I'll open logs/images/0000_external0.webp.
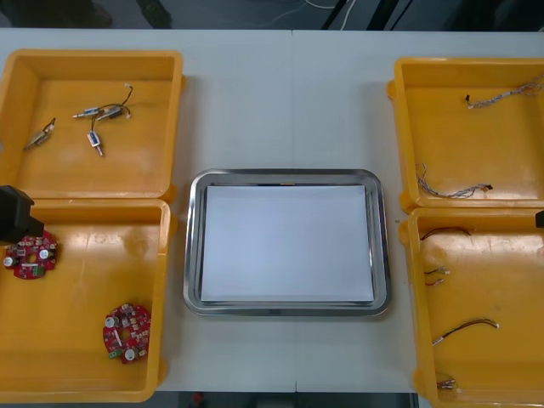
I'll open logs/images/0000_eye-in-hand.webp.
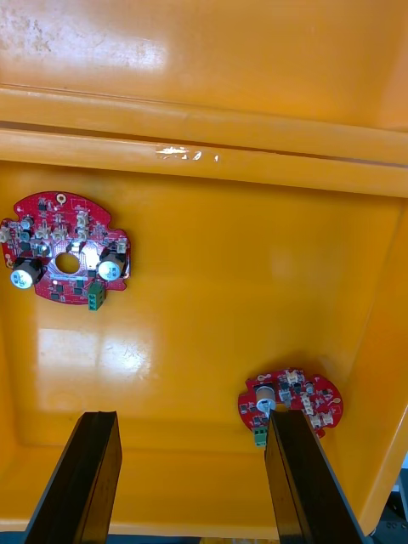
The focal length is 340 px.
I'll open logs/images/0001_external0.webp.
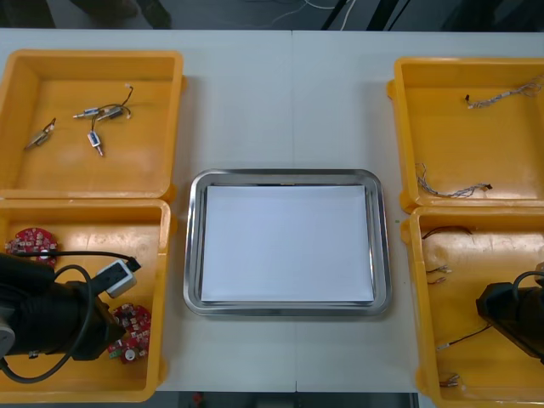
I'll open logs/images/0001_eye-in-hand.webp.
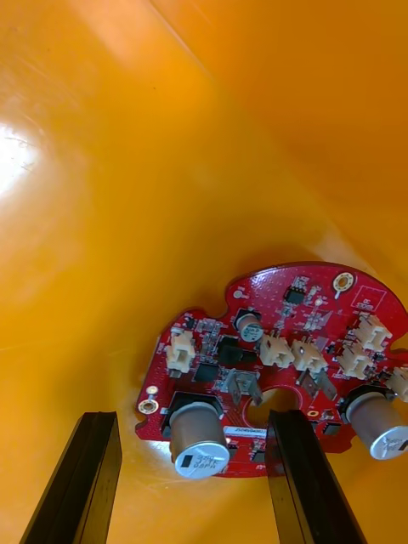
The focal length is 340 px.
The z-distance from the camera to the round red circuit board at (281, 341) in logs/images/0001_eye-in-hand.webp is 3.8 inches.
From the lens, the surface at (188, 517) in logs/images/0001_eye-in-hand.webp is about 5.1 inches away.
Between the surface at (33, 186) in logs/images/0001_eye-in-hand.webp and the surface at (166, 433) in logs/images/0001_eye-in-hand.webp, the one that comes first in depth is the surface at (33, 186) in logs/images/0001_eye-in-hand.webp.
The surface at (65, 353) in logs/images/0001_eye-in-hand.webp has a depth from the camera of 3.9 inches.
